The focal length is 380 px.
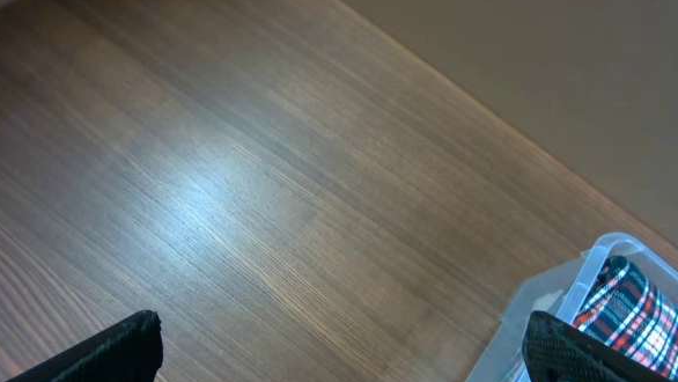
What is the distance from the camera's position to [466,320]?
41.8cm

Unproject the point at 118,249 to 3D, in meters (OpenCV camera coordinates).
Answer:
(-0.231, 0.061, 0.394)

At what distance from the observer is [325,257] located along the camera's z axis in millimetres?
422

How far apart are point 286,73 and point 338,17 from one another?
0.427 feet

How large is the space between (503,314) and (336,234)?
21.6 cm

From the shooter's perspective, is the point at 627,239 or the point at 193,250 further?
the point at 193,250

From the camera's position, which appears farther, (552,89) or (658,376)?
(552,89)

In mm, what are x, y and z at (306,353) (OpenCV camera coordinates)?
(-34, 167, 382)

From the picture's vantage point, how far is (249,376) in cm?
36.7

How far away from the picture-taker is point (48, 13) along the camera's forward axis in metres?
0.489

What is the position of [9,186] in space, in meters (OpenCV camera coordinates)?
(-0.351, -0.004, 0.402)

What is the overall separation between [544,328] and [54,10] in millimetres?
638

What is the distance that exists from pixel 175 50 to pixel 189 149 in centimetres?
14.9

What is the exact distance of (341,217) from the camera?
44.3cm

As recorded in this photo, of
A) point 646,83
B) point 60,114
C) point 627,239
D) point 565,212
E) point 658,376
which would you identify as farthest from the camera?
point 565,212

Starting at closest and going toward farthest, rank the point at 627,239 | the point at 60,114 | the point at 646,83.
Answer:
the point at 627,239, the point at 646,83, the point at 60,114

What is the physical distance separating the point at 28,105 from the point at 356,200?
398 millimetres

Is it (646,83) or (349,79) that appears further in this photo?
(349,79)

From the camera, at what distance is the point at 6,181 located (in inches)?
15.89

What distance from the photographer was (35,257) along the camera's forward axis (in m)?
0.379

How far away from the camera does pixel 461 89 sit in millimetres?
540

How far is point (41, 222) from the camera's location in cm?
39.3

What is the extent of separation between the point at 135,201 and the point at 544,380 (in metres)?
0.428
